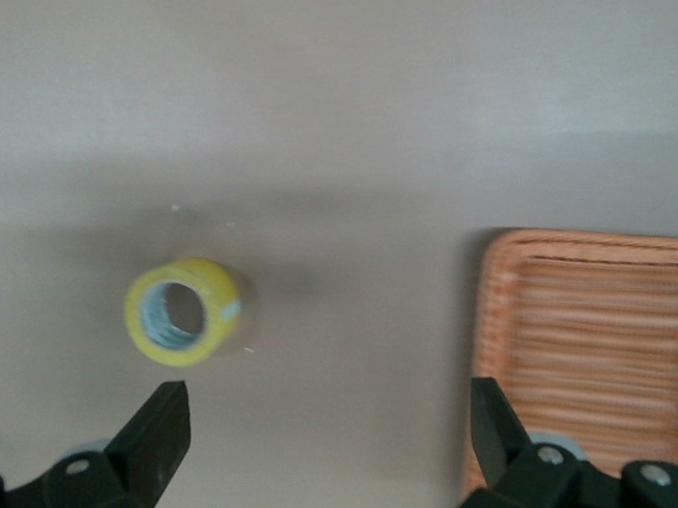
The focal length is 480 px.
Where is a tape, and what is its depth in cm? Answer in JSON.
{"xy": [156, 335], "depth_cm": 50.7}
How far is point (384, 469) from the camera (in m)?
0.529
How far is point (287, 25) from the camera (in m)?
0.488
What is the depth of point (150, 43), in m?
0.509
